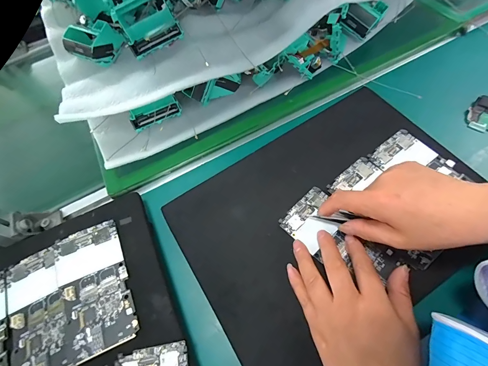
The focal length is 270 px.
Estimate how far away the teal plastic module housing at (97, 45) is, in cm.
37.9
